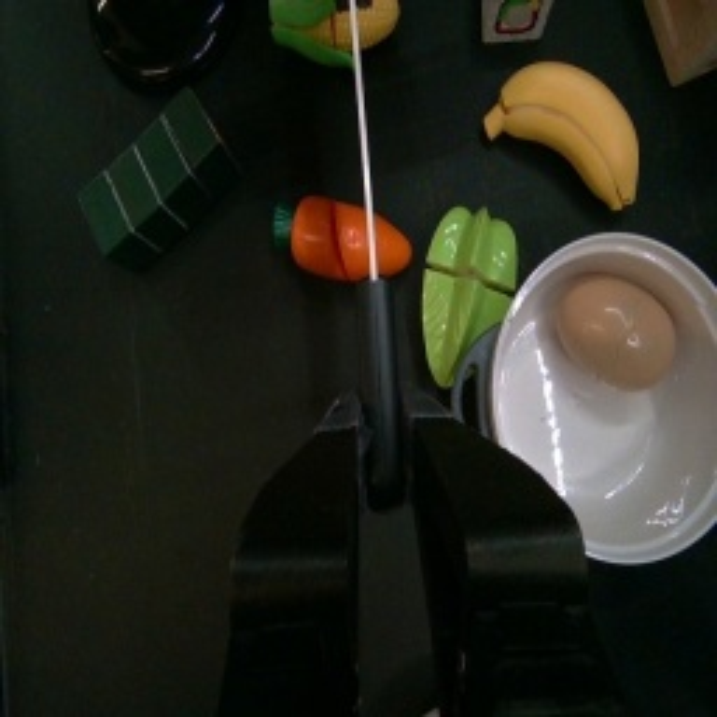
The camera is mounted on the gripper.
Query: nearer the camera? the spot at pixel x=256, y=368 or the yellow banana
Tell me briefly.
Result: Should be the yellow banana.
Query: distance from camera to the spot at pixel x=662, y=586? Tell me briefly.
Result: Approximately 23 cm.
